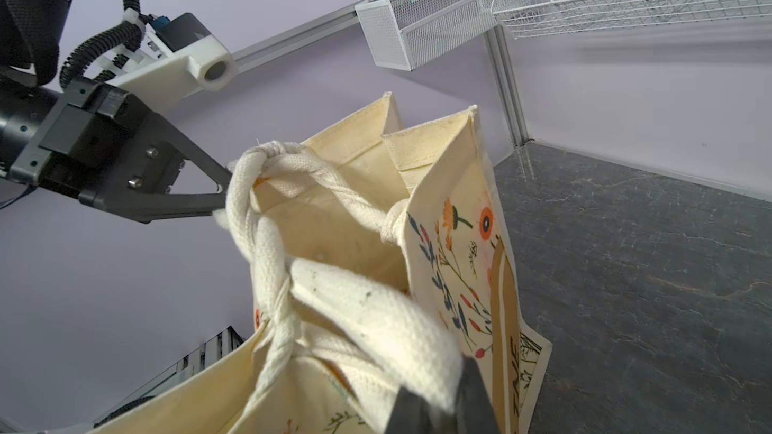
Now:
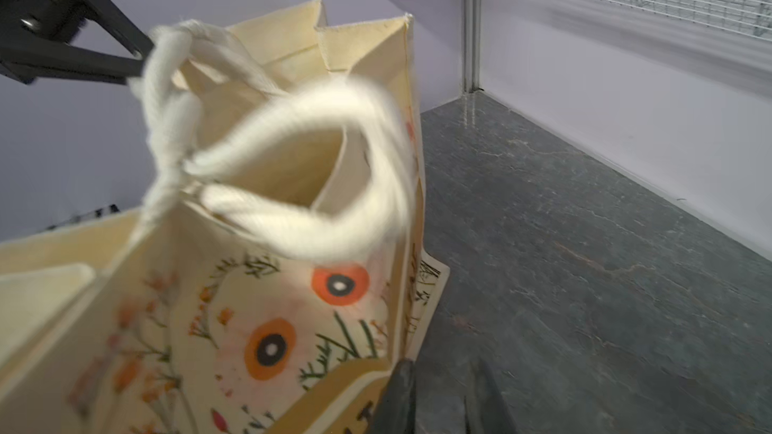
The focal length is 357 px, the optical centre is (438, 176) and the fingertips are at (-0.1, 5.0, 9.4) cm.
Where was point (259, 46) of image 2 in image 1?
[333, 150]
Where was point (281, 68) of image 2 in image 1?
[354, 167]
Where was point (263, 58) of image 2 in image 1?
[337, 160]
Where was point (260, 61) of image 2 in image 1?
[334, 163]
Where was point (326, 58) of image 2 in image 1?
[396, 161]
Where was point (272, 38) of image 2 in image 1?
[345, 141]
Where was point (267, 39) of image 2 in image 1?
[340, 143]
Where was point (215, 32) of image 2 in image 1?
[290, 148]
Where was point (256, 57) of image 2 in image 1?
[330, 160]
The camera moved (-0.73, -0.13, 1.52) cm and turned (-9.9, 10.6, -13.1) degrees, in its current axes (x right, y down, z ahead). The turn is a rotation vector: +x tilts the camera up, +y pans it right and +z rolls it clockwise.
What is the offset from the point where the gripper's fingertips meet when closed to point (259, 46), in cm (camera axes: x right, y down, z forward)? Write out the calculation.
In image 1: (333, 150)
Lens distortion: small, but non-square pixels can throw off triangulation
Estimated depth: about 27.3 cm
Right of the camera: about -13.8 cm
Down from the camera: about -9.4 cm
Offset = (right, down, depth) - fingertips = (-13.8, -9.4, 27.3) - (-0.1, 5.0, 9.4) = (-13.7, -14.4, 17.9) cm
Between the fingers? no
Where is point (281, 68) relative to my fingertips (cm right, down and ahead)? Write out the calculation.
In image 1: (354, 167)
Lens distortion: small, but non-square pixels can throw off triangulation
Estimated depth: about 28.0 cm
Right of the camera: about -12.4 cm
Down from the camera: about -8.0 cm
Offset = (right, down, depth) - fingertips = (-12.4, -8.0, 28.0) - (-0.1, 5.0, 9.4) = (-12.3, -13.0, 18.6) cm
Between the fingers? no
